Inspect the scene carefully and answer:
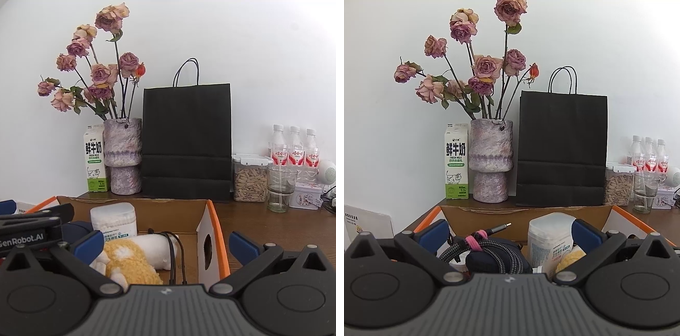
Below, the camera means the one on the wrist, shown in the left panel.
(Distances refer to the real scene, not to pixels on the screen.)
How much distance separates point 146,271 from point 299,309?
6.97 inches

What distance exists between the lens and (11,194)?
984 millimetres

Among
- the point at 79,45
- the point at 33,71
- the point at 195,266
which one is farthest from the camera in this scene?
the point at 33,71

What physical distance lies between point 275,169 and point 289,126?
20.1 centimetres

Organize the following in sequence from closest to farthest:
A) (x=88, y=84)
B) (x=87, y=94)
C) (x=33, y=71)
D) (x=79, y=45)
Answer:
(x=79, y=45) < (x=87, y=94) < (x=88, y=84) < (x=33, y=71)

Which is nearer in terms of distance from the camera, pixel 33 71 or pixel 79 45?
pixel 79 45

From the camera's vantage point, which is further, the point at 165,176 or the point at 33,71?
the point at 33,71

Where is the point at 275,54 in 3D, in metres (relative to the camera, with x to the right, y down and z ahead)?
(0.363, -0.401, 0.502)

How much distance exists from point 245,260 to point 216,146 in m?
0.43

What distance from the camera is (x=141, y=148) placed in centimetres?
61.1

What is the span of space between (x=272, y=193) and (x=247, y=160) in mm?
111

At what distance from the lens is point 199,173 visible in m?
0.53

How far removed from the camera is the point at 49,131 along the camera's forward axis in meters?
0.79

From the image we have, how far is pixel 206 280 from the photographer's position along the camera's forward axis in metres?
0.19

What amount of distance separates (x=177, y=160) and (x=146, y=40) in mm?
474

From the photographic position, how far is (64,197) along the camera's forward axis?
1.238 feet

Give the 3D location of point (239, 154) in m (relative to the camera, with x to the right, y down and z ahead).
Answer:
(0.222, -0.045, 0.575)

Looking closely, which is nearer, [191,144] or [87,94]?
[191,144]

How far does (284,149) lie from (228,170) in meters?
0.21

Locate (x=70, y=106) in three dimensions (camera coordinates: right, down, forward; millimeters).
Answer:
(-295, -197, 517)

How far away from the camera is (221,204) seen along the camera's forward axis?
0.51 meters

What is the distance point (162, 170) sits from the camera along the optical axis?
0.56 m

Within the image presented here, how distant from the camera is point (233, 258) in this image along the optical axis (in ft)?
0.90
